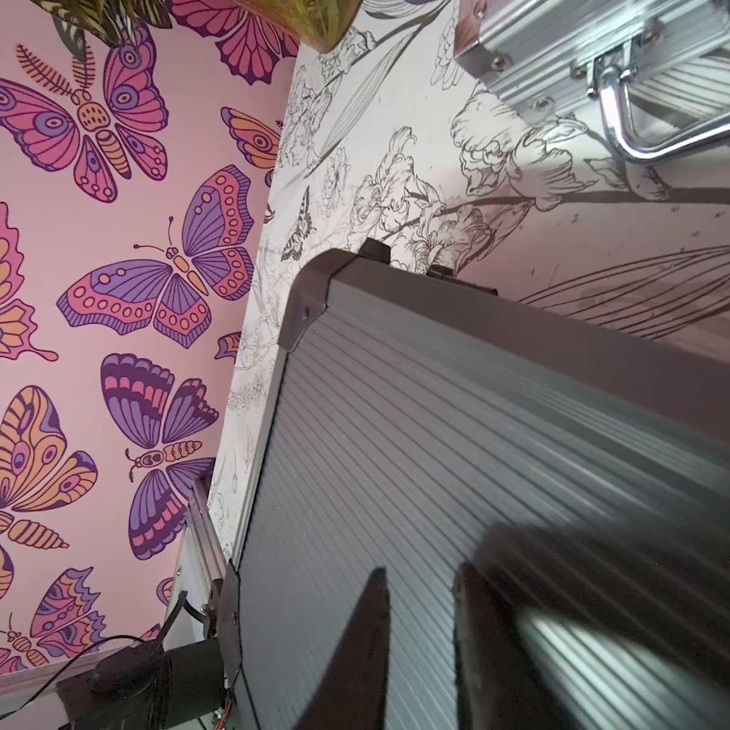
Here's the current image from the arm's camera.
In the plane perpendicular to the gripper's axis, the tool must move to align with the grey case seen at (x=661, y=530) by 0.039 m to the right and 0.034 m up.
